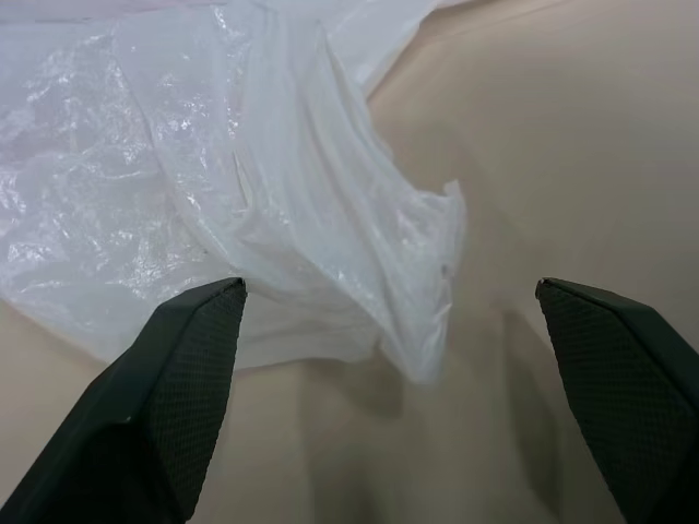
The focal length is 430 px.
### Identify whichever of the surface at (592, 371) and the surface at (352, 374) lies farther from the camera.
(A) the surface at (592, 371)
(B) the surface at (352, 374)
(B)

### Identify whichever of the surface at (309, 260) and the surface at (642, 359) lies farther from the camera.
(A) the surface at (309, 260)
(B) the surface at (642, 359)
(A)

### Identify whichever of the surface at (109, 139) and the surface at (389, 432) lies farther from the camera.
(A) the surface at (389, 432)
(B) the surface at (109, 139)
(B)

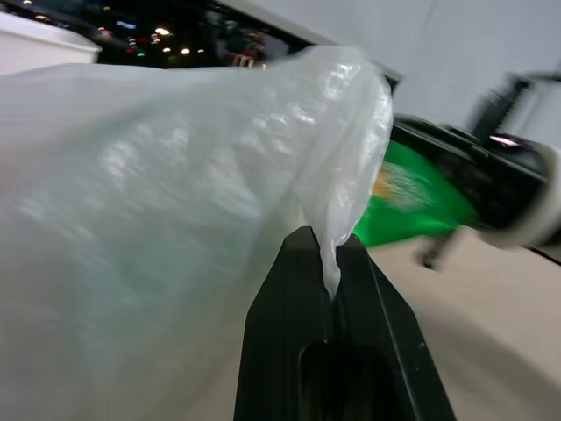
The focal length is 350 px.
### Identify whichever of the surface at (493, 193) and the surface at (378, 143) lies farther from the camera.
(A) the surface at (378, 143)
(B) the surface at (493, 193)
(B)

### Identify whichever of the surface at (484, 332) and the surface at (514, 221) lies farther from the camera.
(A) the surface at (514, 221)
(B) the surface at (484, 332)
(B)

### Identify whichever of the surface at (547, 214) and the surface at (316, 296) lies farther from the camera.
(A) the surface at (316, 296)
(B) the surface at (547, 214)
(B)

